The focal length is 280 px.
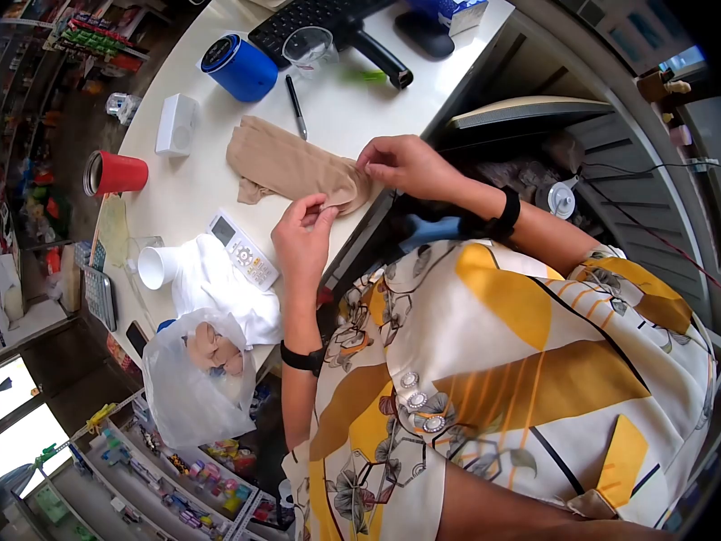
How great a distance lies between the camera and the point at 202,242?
0.421 meters

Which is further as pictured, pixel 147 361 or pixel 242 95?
pixel 242 95

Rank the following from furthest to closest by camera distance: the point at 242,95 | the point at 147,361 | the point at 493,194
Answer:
the point at 242,95 → the point at 147,361 → the point at 493,194

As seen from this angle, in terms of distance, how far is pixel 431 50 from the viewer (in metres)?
0.334

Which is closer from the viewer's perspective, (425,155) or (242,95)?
(425,155)

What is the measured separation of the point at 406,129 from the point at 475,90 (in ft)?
2.131

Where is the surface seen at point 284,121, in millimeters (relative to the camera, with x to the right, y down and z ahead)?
(-118, -242, 391)

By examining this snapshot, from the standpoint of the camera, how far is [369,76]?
36.0 centimetres

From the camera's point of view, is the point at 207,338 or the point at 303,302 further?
the point at 207,338

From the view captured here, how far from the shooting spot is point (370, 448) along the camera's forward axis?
0.186 m

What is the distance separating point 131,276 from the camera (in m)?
0.494

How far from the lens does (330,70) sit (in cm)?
36.5

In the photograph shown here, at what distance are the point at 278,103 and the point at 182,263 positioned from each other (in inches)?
12.92

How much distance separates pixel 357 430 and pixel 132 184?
0.607 meters

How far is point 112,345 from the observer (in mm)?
1548

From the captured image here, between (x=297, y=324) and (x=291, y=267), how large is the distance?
7.4cm

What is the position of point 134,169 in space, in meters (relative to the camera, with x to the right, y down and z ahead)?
(-0.458, -0.216, 0.403)

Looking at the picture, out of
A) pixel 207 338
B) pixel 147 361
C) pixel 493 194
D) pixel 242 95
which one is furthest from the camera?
pixel 207 338

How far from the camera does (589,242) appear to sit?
0.258m

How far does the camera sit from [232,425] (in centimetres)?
42.8

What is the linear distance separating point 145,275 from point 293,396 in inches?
13.25

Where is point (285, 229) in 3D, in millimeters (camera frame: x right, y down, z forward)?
(-93, -51, 335)

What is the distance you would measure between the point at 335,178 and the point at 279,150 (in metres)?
0.103
